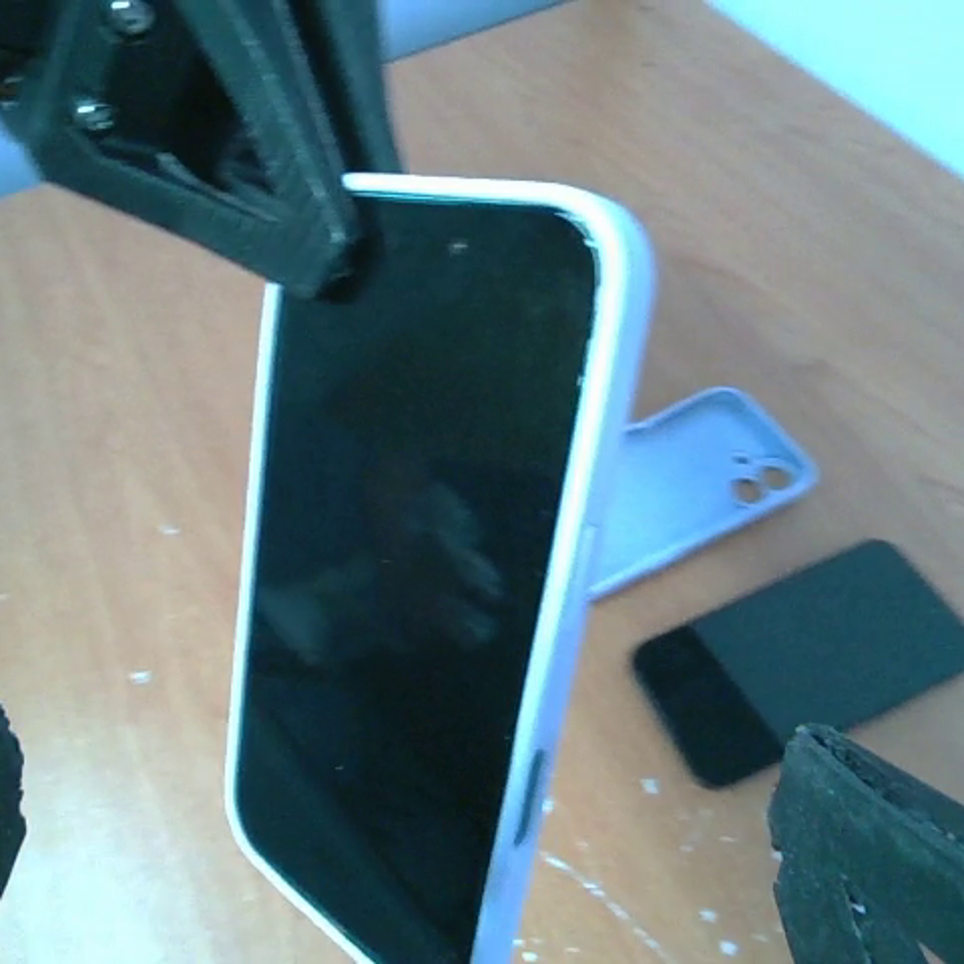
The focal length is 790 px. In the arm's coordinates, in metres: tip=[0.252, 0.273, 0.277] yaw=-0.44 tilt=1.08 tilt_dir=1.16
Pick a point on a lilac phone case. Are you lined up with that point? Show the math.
Lilac phone case: pixel (611, 402)
Where the gripper would land if it went straight down: (424, 829)
Offset right in the image ≈ 0.031 m
Offset up in the image ≈ 0.045 m
Image right, in the arm's axes = (cos(yaw), sin(yaw)) = (cos(-0.44), sin(-0.44)) = (0.905, -0.426)
Image up, in the arm's axes = (-sin(yaw), cos(yaw)) = (0.426, 0.905)
Move = offset right × image right + offset up × image up = 0.031 × (0.905, -0.426) + 0.045 × (0.426, 0.905) = (0.047, 0.028) m
New position = tip + move = (0.252, 0.273) + (0.047, 0.028) = (0.299, 0.301) m
Distance to move = √(0.047² + 0.028²) = 0.055 m
Lined up (within 0.02 m)? 0.055 ≥ 0.02, so no
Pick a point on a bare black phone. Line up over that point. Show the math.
Bare black phone: pixel (806, 663)
Where the gripper would land if it went straight down: (424, 829)
Offset right in the image ≈ 0.167 m
Offset up in the image ≈ 0.103 m
Image right, in the arm's axes = (cos(yaw), sin(yaw)) = (cos(-0.44), sin(-0.44)) = (0.905, -0.426)
Image up, in the arm's axes = (-sin(yaw), cos(yaw)) = (0.426, 0.905)
Move = offset right × image right + offset up × image up = 0.167 × (0.905, -0.426) + 0.103 × (0.426, 0.905) = (0.195, 0.022) m
New position = tip + move = (0.252, 0.273) + (0.195, 0.022) = (0.447, 0.295) m
Distance to move = √(0.195² + 0.022²) = 0.196 m
Lined up before the move (within 0.02 m)? 0.196 ≥ 0.02, so no
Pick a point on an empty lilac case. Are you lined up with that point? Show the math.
Empty lilac case: pixel (705, 483)
Where the gripper would land if it went straight down: (424, 829)
Offset right in the image ≈ 0.144 m
Offset up in the image ≈ 0.204 m
Image right, in the arm's axes = (cos(yaw), sin(yaw)) = (cos(-0.44), sin(-0.44)) = (0.905, -0.426)
Image up, in the arm's axes = (-sin(yaw), cos(yaw)) = (0.426, 0.905)
Move = offset right × image right + offset up × image up = 0.144 × (0.905, -0.426) + 0.204 × (0.426, 0.905) = (0.217, 0.123) m
New position = tip + move = (0.252, 0.273) + (0.217, 0.123) = (0.469, 0.396) m
Distance to move = √(0.217² + 0.123²) = 0.249 m
Lined up (within 0.02 m)? 0.249 ≥ 0.02, so no
